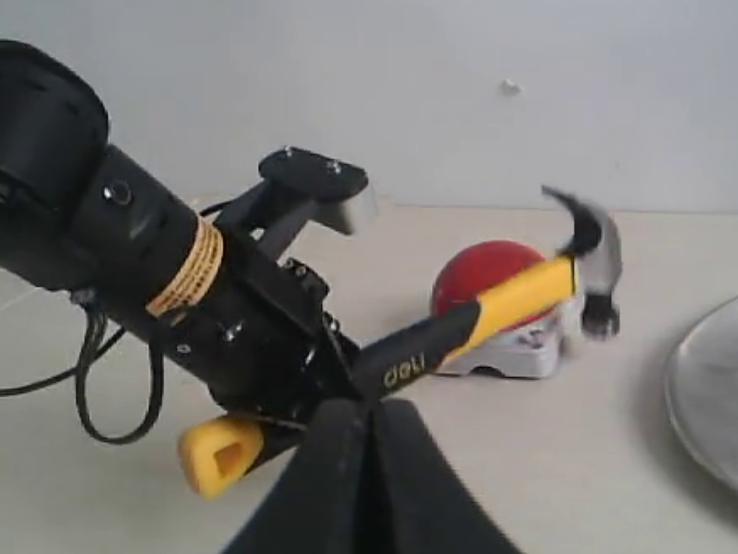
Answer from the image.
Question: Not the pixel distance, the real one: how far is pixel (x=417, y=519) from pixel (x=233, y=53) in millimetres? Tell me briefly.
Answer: My estimate is 845 mm.

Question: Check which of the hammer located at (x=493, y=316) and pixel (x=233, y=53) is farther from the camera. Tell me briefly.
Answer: Probably pixel (x=233, y=53).

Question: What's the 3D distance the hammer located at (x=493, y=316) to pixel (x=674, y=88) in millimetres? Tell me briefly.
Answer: That's roughly 317 mm.

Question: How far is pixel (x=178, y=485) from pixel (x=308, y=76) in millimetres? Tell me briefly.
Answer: 457 mm or so.

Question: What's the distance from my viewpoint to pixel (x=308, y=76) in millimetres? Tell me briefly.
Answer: 843 mm, roughly.

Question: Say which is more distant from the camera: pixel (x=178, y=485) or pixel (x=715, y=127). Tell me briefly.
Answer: Pixel (x=715, y=127) is further.

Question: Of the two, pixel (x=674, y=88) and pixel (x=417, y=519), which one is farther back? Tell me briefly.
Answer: The more distant is pixel (x=674, y=88).

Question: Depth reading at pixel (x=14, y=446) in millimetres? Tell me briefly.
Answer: Depth: 637 mm.

